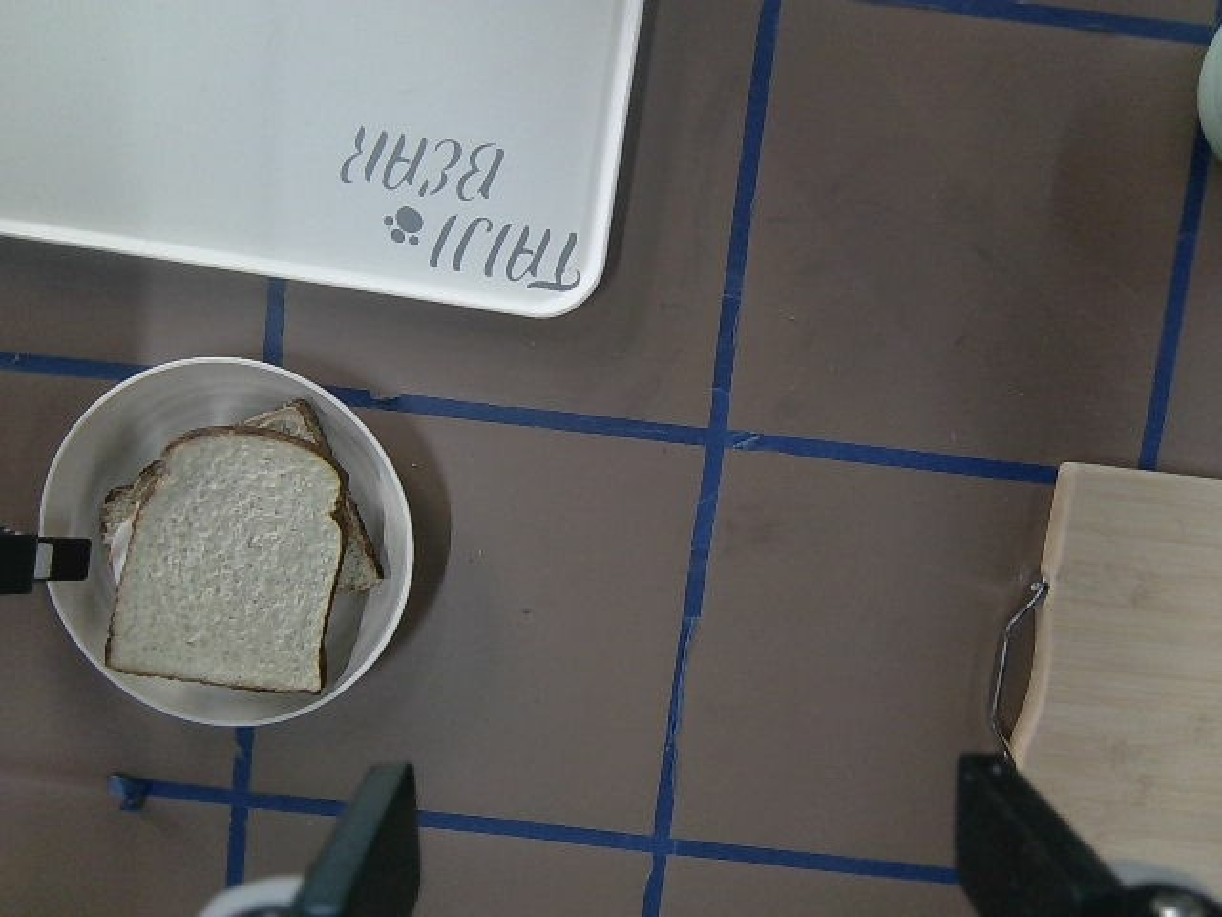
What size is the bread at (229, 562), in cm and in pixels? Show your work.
Real size ≈ 13.4 cm
Opposite edges: (212, 683), (250, 428)
Apparent size = √((250 - 212)² + (683 - 428)²) = 258 px
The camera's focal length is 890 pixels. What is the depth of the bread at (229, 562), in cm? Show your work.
Distance from the camera = focal length × real size / apparent size = 890 × 13.4 / 258 = 46.2 cm
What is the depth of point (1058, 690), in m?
0.484
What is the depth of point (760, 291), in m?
0.475
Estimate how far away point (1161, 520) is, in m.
0.474
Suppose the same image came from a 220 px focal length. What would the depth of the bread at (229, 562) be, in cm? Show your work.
Distance from the camera = focal length × real size / apparent size = 220 × 13.4 / 258 = 11.4 cm
